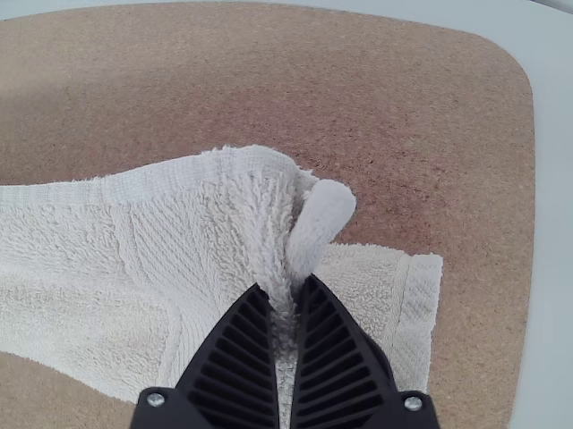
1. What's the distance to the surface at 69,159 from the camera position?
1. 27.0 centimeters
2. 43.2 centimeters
1
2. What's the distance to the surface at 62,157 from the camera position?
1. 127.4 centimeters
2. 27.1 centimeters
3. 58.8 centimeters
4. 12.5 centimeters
2
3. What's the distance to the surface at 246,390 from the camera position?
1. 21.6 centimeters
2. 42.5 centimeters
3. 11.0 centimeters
3
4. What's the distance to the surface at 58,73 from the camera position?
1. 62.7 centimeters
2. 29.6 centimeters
2
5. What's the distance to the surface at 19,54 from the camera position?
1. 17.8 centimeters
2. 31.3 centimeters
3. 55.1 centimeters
2
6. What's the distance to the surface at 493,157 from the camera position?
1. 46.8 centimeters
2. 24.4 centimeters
2
